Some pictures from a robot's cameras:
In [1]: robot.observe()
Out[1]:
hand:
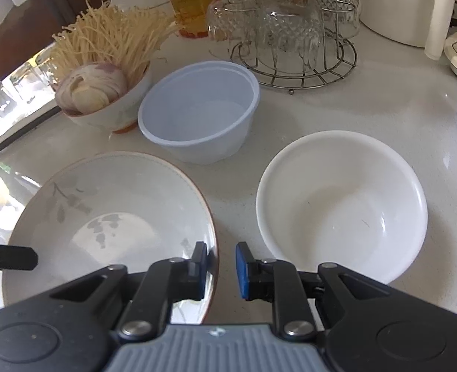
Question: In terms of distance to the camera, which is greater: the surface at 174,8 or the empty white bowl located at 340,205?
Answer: the surface at 174,8

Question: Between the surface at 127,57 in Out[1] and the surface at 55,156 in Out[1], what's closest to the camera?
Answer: the surface at 127,57 in Out[1]

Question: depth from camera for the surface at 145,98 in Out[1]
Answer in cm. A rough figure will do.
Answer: 26 centimeters

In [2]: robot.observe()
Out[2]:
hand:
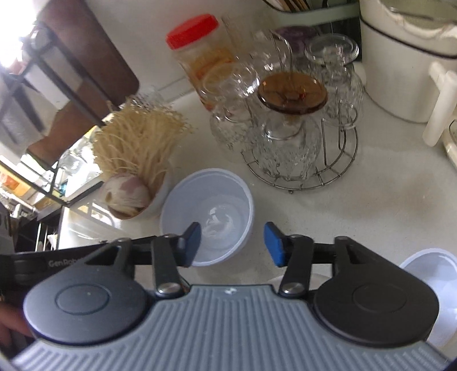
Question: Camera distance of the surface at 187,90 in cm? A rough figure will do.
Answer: 45 centimeters

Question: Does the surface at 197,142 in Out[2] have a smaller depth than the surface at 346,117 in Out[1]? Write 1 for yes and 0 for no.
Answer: 0

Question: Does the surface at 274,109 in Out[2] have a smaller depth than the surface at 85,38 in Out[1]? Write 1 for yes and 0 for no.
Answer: 1

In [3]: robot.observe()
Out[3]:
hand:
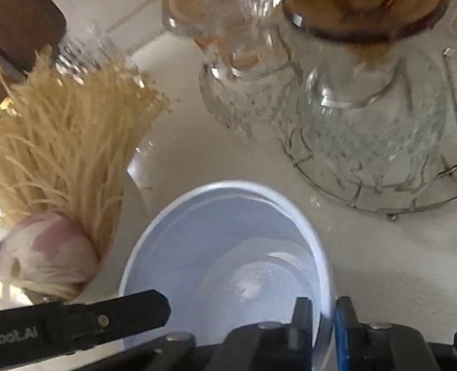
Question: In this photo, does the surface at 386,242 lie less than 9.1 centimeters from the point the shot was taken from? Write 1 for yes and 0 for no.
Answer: 0

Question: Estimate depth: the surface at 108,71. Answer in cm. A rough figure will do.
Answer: 27 centimeters

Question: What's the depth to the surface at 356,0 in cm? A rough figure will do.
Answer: 13 centimeters

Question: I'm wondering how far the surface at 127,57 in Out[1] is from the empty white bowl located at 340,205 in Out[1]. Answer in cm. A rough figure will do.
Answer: 25 centimeters

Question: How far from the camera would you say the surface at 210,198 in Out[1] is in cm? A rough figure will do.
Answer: 24 centimeters

